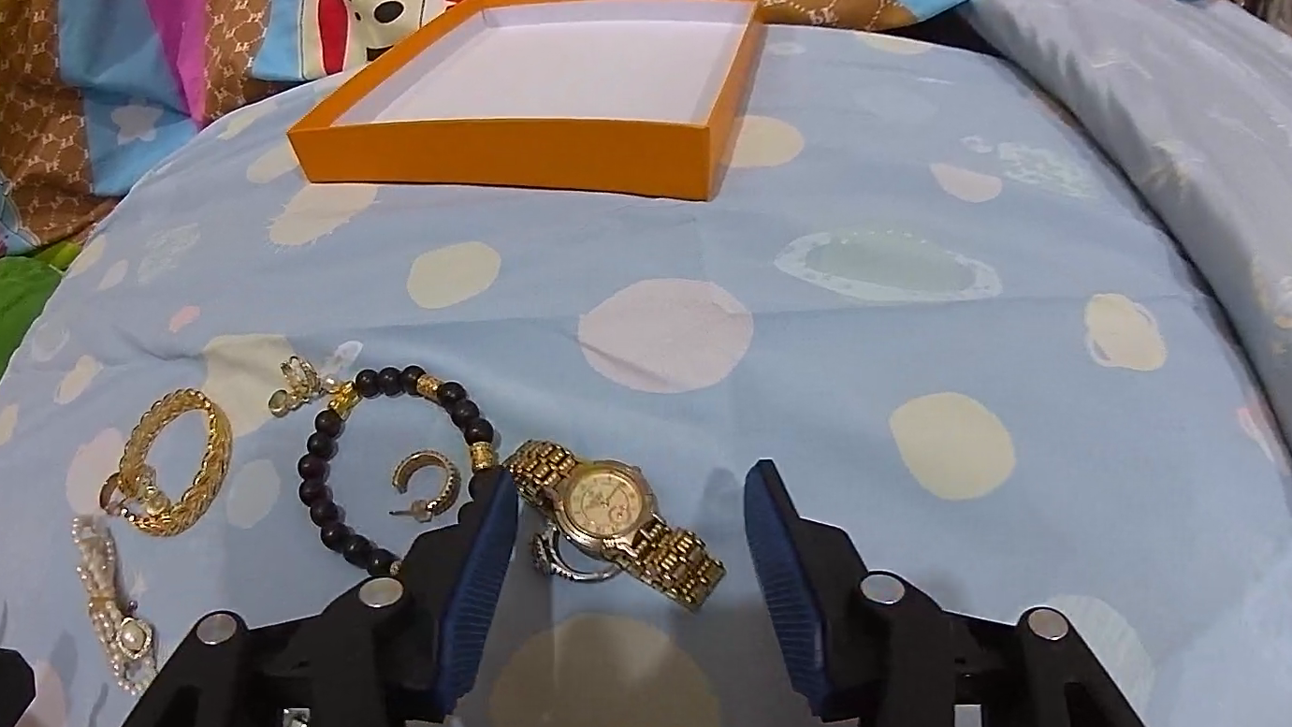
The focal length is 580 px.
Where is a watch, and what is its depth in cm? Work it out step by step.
Pixel: (601, 503)
Edge pixels: (602, 561), (629, 465)
Span in pixels = sqrt((629 - 602)**2 + (561 - 465)**2) = 100 px
Actual span ~ 2.3 cm
Depth = focal length * actual span / span in pixels = 580 * 2.3 / 100 = 13.3 cm
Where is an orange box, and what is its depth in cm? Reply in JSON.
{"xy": [564, 85], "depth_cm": 28.8}
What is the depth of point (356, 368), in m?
0.168
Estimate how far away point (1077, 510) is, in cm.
10.9
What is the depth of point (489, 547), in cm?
9.4
